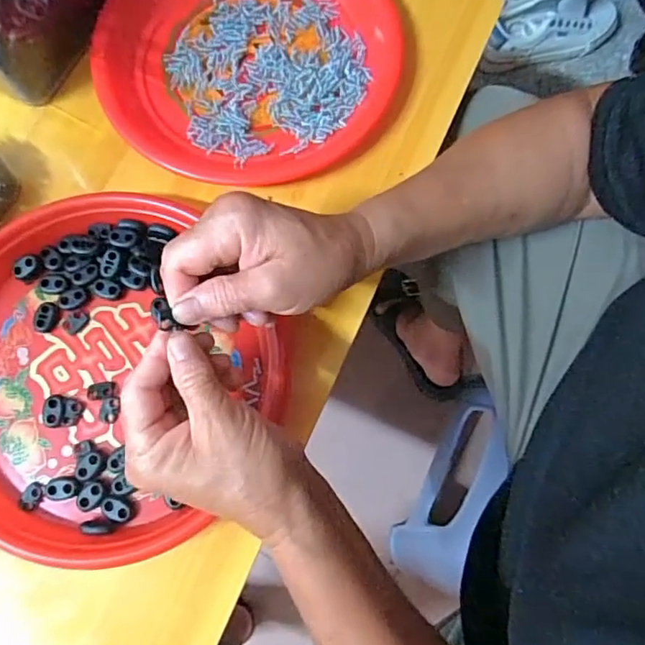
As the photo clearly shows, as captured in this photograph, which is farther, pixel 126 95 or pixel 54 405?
pixel 126 95

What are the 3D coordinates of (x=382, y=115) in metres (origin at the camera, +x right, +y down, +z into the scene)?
(0.046, -0.159, 0.415)

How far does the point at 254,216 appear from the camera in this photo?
0.26 m

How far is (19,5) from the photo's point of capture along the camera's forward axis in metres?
0.36

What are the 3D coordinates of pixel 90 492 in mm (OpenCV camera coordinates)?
(-150, 110, 341)

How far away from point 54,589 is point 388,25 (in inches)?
19.09

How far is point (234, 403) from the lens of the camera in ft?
0.86

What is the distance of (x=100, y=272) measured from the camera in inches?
14.71

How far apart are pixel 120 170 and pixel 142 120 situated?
42 millimetres

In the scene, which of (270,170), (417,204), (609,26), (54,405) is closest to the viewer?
(417,204)

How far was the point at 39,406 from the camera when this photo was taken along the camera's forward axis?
0.36 meters

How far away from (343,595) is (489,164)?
258 millimetres

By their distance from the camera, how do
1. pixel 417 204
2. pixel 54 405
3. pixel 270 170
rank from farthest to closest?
pixel 270 170
pixel 54 405
pixel 417 204

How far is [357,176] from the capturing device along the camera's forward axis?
0.41 metres

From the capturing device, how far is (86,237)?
38.0cm

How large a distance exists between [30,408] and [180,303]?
0.17 meters

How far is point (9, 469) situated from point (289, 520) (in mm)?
211

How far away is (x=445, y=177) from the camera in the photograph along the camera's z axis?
0.33m

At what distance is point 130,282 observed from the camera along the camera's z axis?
1.231 ft

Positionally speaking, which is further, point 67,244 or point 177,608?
point 67,244

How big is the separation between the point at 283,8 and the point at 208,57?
3.07 inches

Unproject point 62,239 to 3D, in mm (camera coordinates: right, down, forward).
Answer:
(-189, -60, 380)
